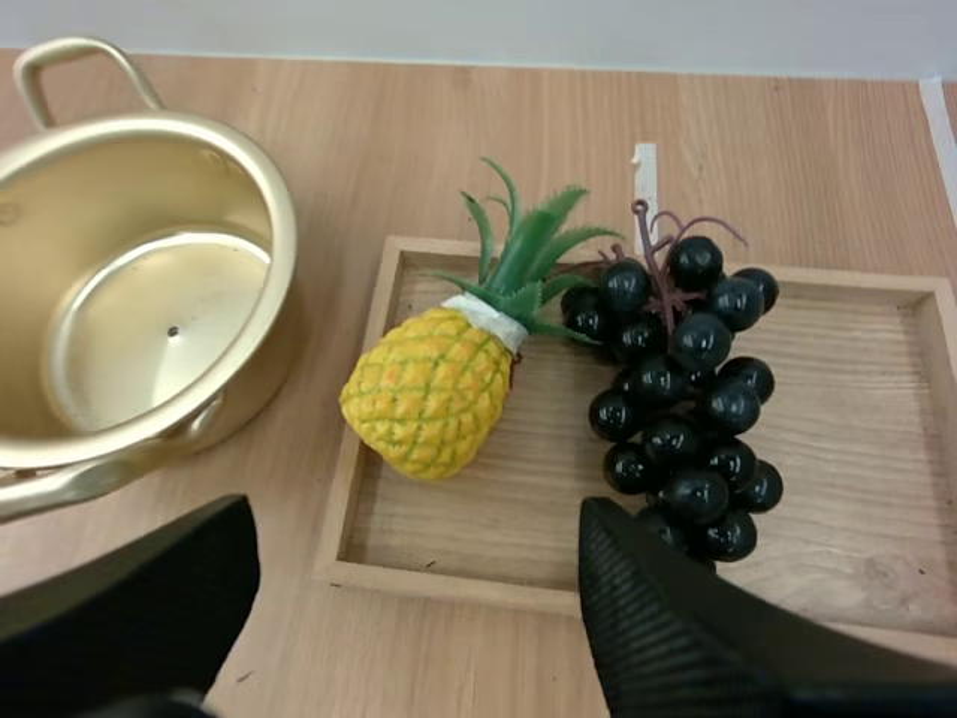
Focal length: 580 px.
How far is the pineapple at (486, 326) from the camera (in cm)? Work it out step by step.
True span ~ 12.1 cm
Endpoints: (398, 470), (573, 188)
Span in pixels = sqrt((573 - 398)**2 + (470 - 188)**2) = 332 px
Distance from the camera = focal length * true span / span in pixels = 580 * 12.1 / 332 = 21.1 cm
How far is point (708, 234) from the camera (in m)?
0.304
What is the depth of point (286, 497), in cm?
25.9
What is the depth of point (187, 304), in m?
0.297
